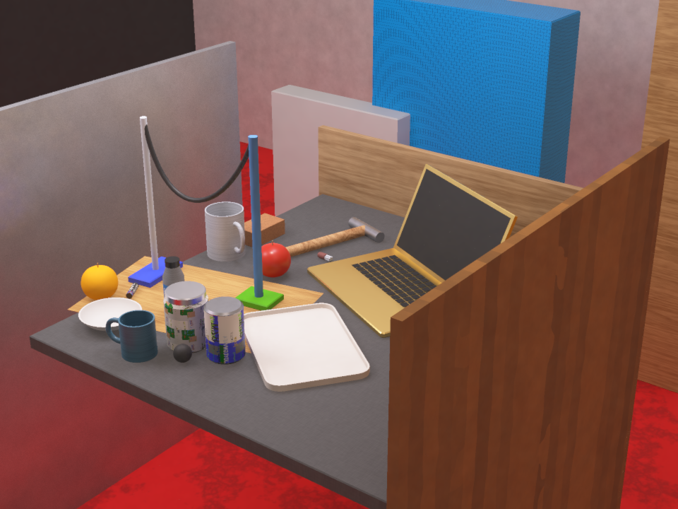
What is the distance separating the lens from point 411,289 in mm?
2282

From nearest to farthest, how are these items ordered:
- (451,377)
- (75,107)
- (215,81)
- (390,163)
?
(451,377) < (75,107) < (390,163) < (215,81)

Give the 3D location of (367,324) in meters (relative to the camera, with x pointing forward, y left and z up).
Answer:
(2.158, -0.057, -0.141)

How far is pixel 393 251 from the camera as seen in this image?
96.68 inches

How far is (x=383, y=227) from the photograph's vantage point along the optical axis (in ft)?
8.55

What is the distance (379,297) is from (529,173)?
114.6 centimetres

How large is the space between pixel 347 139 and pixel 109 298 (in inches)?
30.76

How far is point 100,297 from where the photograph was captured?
223.9 cm

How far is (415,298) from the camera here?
7.354 ft

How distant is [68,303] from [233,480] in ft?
2.27

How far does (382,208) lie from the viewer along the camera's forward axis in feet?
8.85

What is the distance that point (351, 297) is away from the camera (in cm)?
225.0

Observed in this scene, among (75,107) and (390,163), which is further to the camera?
(390,163)

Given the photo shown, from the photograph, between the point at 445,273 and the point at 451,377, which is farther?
the point at 445,273

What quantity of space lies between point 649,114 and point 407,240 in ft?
3.33

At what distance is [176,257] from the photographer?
2168 mm

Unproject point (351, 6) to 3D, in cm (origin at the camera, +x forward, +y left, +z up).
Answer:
(474.5, -5.5, 109.5)
